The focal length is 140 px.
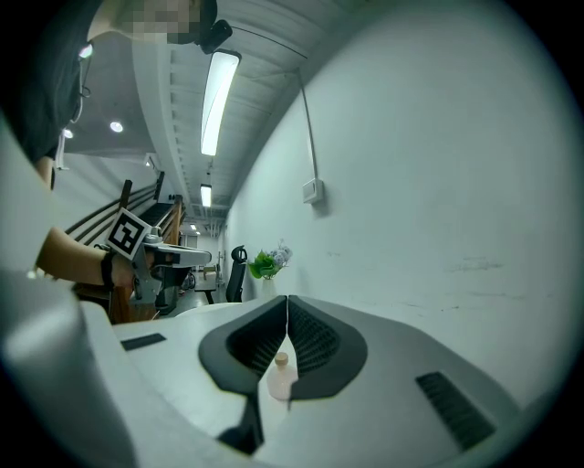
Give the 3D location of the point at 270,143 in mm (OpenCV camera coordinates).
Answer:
(-198, -823, 1153)

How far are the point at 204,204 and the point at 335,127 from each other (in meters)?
3.56

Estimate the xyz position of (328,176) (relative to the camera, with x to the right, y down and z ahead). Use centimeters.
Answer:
(15.1, -22.5, 52.8)

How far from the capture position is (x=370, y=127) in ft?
1.17

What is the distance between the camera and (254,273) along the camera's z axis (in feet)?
1.88

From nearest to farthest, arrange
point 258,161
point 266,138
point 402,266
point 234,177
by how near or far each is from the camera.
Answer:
point 402,266 → point 266,138 → point 258,161 → point 234,177

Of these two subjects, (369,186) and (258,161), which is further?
(258,161)

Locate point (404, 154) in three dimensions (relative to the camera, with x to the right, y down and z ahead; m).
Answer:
(0.303, -0.210, 0.280)

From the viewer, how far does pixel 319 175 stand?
0.58m

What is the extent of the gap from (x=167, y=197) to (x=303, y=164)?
17.710ft

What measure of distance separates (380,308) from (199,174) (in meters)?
3.34

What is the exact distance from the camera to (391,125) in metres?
0.30

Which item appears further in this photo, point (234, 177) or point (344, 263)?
point (234, 177)

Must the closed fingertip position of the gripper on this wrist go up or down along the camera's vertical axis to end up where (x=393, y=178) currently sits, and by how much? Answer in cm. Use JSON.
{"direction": "up", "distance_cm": 20.0}

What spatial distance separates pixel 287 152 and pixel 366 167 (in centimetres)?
62.3

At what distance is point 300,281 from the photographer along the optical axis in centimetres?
66.0

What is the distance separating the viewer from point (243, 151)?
1907mm

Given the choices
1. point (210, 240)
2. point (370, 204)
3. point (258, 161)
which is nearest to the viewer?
point (370, 204)

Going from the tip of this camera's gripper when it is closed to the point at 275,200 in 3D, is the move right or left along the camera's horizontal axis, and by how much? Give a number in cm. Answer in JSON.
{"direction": "left", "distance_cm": 11.2}

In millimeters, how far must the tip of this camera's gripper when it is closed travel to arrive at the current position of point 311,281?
521

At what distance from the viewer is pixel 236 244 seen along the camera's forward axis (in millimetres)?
2197

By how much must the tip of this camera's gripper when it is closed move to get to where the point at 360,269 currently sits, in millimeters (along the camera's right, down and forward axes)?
(221, 61, 288)

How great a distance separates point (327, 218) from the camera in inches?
20.98

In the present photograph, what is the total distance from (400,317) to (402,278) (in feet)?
0.35

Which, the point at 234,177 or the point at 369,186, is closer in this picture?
the point at 369,186

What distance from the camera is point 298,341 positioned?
0.284 feet

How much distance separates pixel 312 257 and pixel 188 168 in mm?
2967
